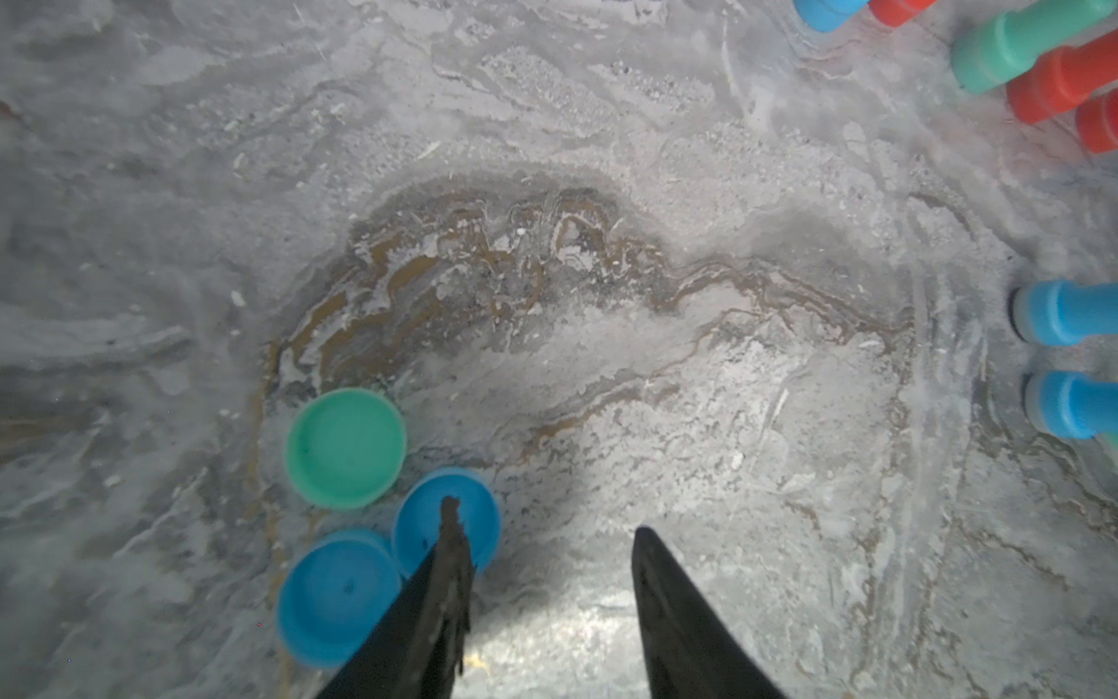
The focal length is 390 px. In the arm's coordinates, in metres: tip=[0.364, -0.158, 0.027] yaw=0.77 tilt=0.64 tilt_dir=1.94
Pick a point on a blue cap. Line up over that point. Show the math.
Blue cap: at (339, 590)
Spot straight below the gripper: (535, 526)
Gap right in the picture ≈ -0.048 m
Gap up in the picture ≈ -0.008 m
Picture right, in the arm's axes = (cos(yaw), sin(yaw)) = (cos(0.77), sin(0.77)) = (0.718, 0.696)
Picture up, in the arm's axes = (-sin(yaw), cos(yaw)) = (-0.696, 0.718)
Move = gap right × picture right + gap up × picture up = -0.048 × (0.718, 0.696) + (-0.008) × (-0.696, 0.718) = (-0.029, -0.039) m
Goal = tip + move = (0.364, -0.158) + (-0.029, -0.039) = (0.335, -0.197) m
Distance to move = √((-0.029)² + (-0.039)²) = 0.049 m
Already lined up (within 0.02 m)? 0.049 ≥ 0.02, so no
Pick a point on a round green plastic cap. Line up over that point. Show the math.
Round green plastic cap: at (347, 438)
Spot straight below the gripper: (535, 526)
Gap right in the picture ≈ -0.048 m
Gap up in the picture ≈ 0.025 m
Picture right, in the arm's axes = (cos(yaw), sin(yaw)) = (cos(0.77), sin(0.77)) = (0.718, 0.696)
Picture up, in the arm's axes = (-sin(yaw), cos(yaw)) = (-0.696, 0.718)
Move = gap right × picture right + gap up × picture up = -0.048 × (0.718, 0.696) + 0.025 × (-0.696, 0.718) = (-0.052, -0.015) m
Goal = tip + move = (0.364, -0.158) + (-0.052, -0.015) = (0.312, -0.173) m
Distance to move = √((-0.052)² + (-0.015)²) = 0.054 m
Already lined up (within 0.02 m)? 0.054 ≥ 0.02, so no
